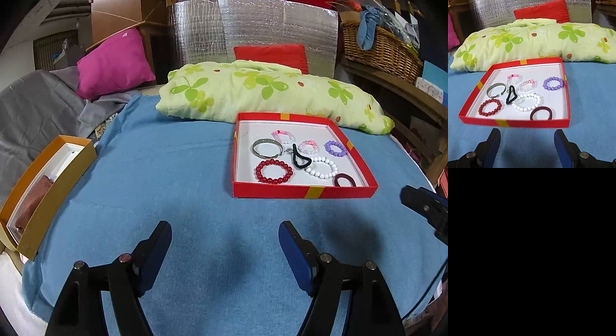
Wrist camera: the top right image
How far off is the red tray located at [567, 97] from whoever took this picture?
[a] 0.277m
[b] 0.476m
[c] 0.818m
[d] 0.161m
a
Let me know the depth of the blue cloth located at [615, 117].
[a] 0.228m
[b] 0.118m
a
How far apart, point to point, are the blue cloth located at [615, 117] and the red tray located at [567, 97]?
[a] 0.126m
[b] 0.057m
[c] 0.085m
a
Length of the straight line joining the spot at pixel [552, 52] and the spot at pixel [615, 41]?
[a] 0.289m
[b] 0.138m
a
